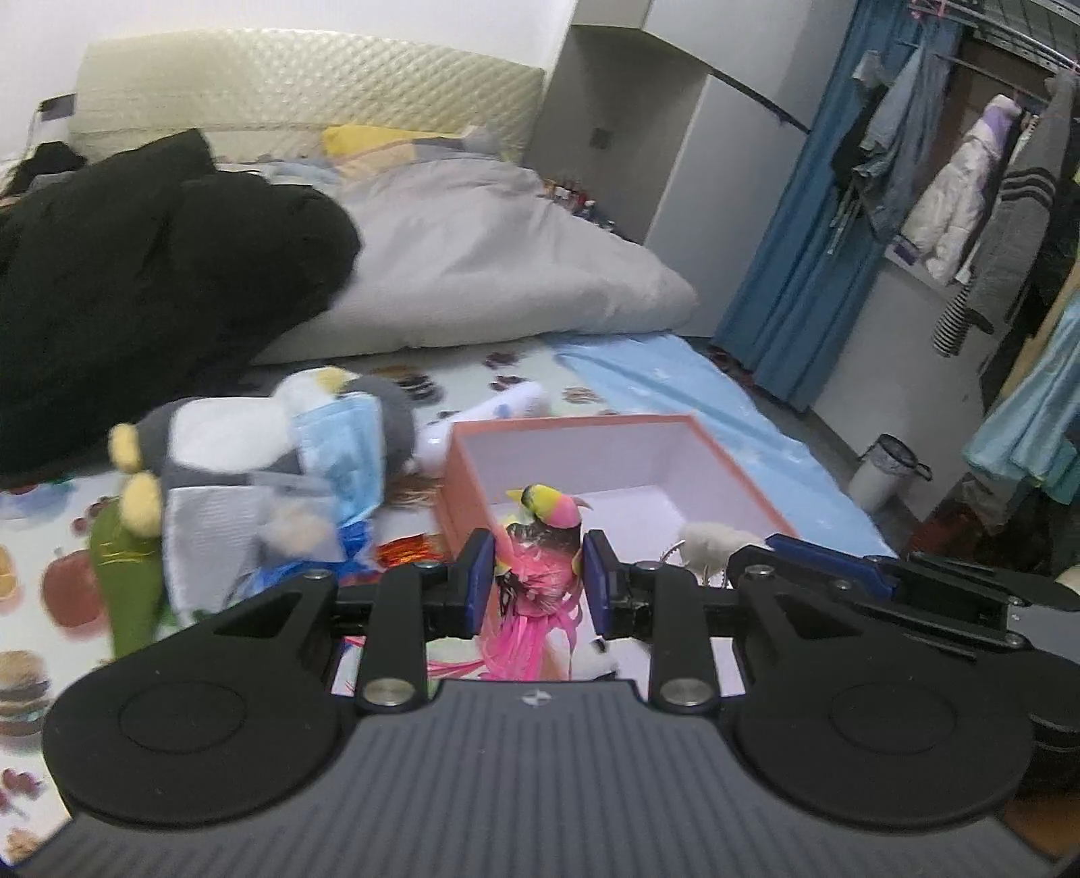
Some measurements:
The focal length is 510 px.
**After swapping the positions of the blue face mask and the black coat in an editor, which side of the black coat is the blue face mask on, right or left?**
Left

**Which side of the blue face mask, right or left from the camera's view, is farther from the black coat for a hand to reach in?**
Right

